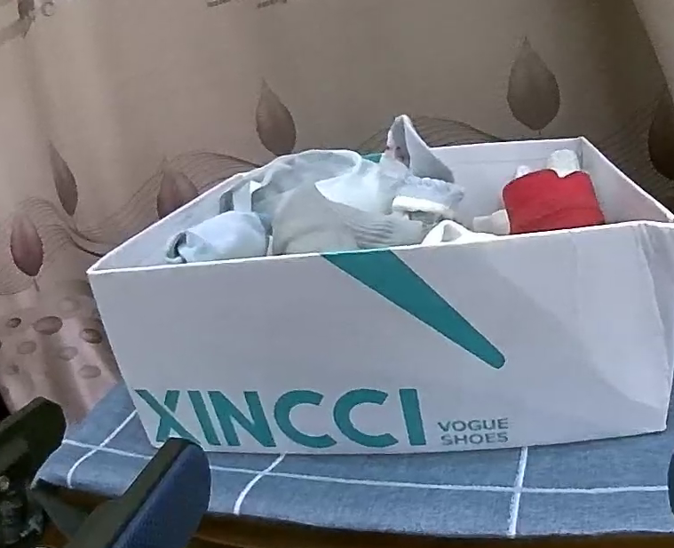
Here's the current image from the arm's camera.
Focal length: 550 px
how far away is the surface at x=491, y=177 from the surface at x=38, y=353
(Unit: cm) 68.4
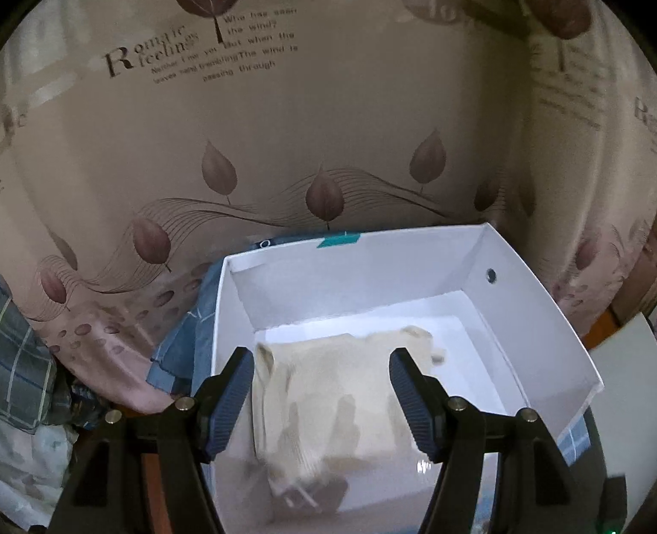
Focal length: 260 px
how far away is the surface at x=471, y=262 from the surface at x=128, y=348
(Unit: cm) 63.7
